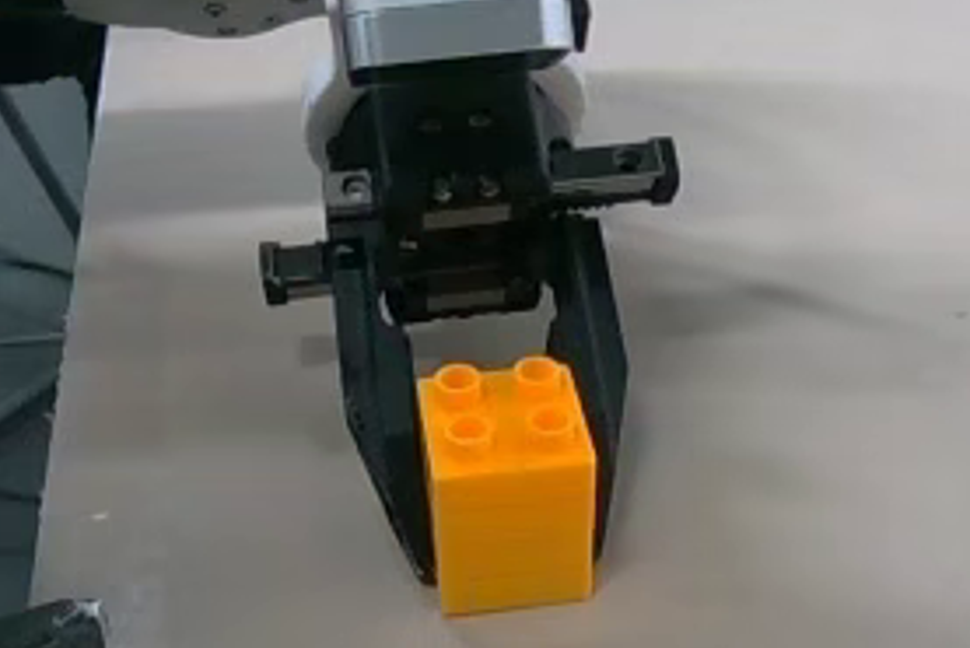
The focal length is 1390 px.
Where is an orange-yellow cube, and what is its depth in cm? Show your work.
Pixel: (506, 432)
Edge pixels: (501, 374), (525, 604)
Size in the image = sqrt((525 - 501)^2 + (604 - 374)^2) = 231 px
True size: about 4.5 cm
Distance = focal length * true size / size in the image = 1390 * 4.5 / 231 = 27.1 cm
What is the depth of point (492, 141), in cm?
27.9
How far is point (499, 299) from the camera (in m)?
0.308
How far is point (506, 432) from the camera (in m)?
0.256
